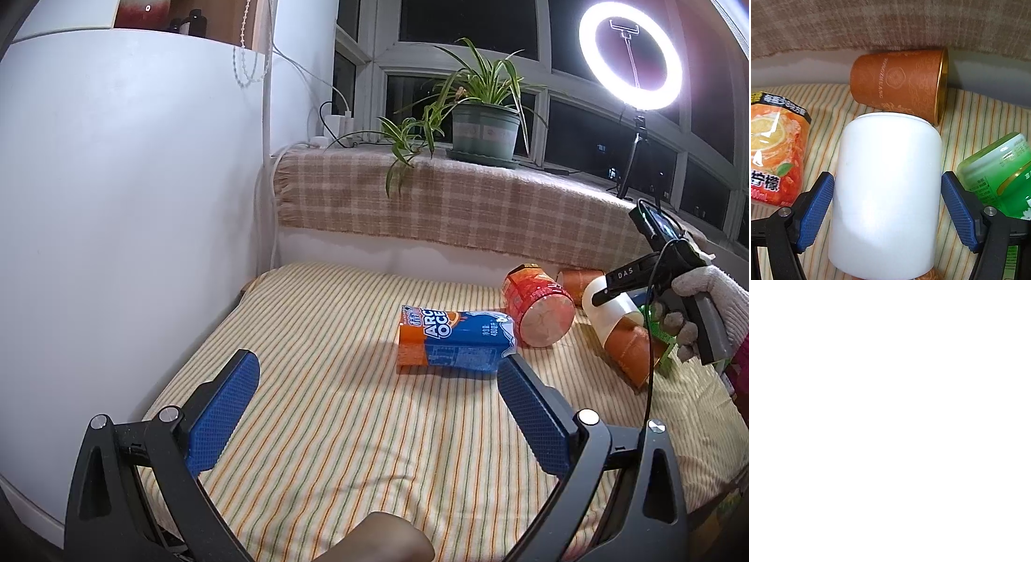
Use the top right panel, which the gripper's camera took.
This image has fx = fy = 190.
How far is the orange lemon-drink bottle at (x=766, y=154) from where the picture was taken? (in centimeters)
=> 13.1 centimeters
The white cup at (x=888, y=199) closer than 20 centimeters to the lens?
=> Yes
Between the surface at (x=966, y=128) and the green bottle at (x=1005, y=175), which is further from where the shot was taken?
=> The surface at (x=966, y=128)
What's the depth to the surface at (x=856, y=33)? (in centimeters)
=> 14.5 centimeters
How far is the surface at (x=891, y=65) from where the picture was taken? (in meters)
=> 0.137 meters
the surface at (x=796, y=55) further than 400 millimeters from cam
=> No
